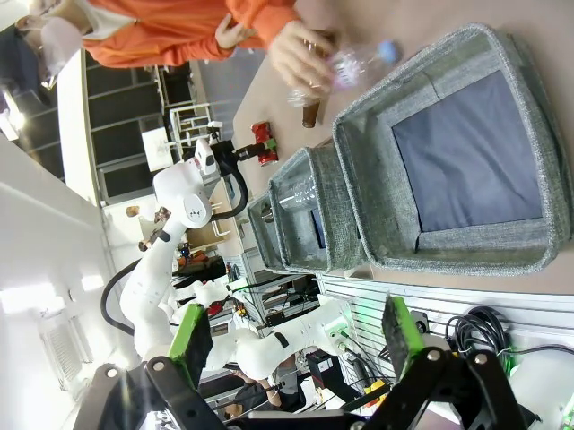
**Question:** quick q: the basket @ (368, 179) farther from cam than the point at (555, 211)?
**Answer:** yes

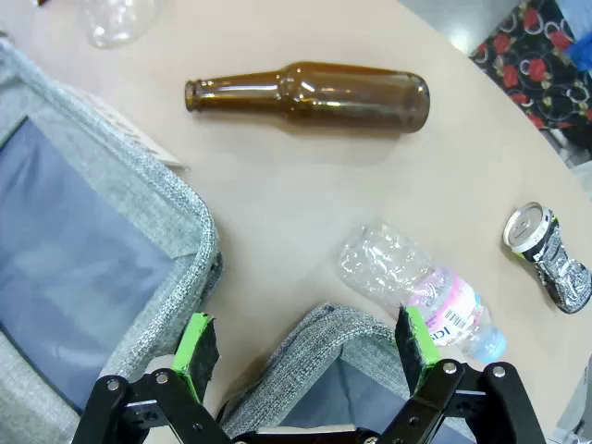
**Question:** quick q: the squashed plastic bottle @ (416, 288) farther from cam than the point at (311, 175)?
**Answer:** no

